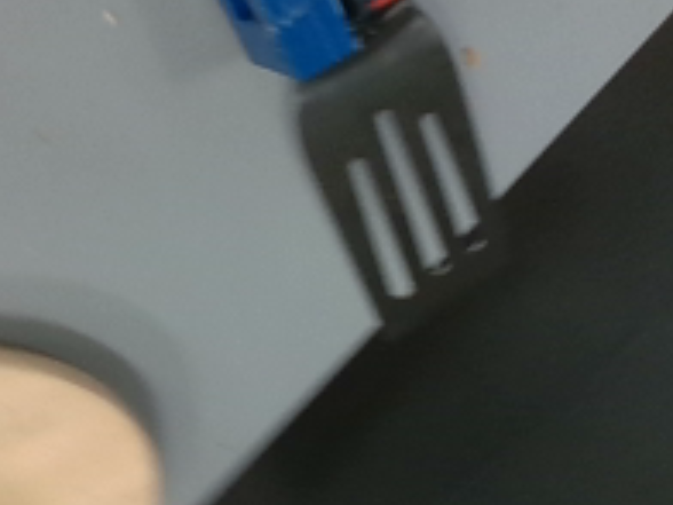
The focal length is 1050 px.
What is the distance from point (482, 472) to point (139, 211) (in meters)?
0.23

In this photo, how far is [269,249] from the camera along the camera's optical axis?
0.835ft

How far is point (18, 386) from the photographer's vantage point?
0.22m

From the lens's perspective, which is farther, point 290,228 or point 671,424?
point 671,424

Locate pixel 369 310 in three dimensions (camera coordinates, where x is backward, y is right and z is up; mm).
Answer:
(-279, 9, -16)

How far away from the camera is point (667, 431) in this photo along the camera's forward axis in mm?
384

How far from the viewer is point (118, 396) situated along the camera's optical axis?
0.840 ft

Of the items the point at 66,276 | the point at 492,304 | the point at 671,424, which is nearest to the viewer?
the point at 66,276

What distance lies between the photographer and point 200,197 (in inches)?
9.40

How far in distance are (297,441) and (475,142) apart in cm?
26.3

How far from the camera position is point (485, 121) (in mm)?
264

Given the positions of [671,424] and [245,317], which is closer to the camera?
[245,317]

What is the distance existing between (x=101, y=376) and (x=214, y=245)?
42mm

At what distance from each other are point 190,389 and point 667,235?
0.24m

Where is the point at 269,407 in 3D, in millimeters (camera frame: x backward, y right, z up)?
(-281, -18, -41)

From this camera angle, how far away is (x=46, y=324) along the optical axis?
0.24 meters

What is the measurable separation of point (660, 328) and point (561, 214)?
0.08m

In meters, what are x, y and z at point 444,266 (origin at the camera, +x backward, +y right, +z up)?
(-0.283, 0.029, -0.004)

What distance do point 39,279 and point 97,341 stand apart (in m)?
0.02

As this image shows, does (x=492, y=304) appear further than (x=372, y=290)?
Yes

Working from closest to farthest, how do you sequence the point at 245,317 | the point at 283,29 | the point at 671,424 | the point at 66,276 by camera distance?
1. the point at 283,29
2. the point at 66,276
3. the point at 245,317
4. the point at 671,424

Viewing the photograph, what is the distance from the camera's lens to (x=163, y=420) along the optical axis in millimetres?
266

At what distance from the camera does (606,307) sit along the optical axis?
16.89 inches
